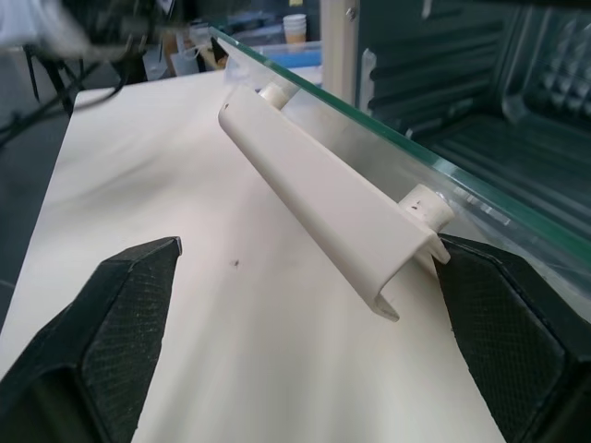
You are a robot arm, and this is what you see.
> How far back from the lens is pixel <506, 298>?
2.6 inches
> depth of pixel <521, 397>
2.5 inches
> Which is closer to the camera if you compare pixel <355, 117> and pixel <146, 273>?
Pixel <146, 273>
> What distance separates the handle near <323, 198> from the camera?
4.1 inches
